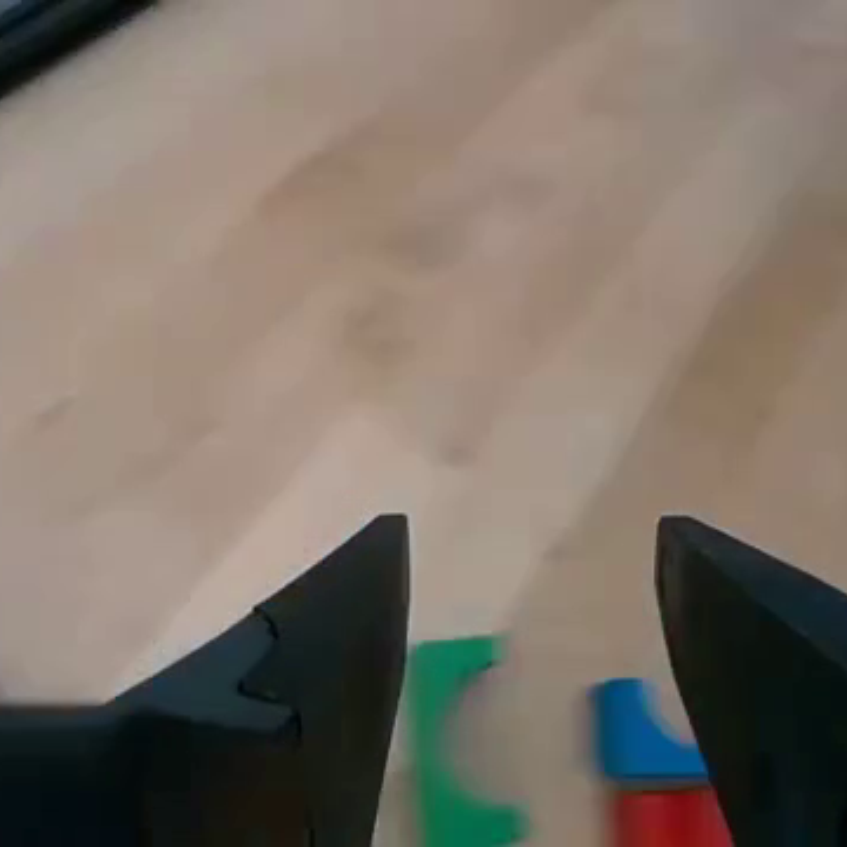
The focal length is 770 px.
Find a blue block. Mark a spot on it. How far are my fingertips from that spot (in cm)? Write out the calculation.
Where the fingertips would meet: pixel (530, 565), depth ≈ 11.0 cm
Blue block: pixel (645, 756), depth ≈ 23.6 cm
Ahead = object depth - fingertip depth = 23.6 - 11.0 = 12.6 cm
Right of the fingertips ≈ 4.8 cm
Down from the fingertips ≈ 8.2 cm
Total distance = sqrt(ahead^2 + right^2 + down^2) = sqrt(12.6^2 + 4.8^2 + 8.2^2) = 15.8 cm
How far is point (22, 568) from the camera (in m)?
0.249
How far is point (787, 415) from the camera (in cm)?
33.4
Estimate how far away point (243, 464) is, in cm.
27.8
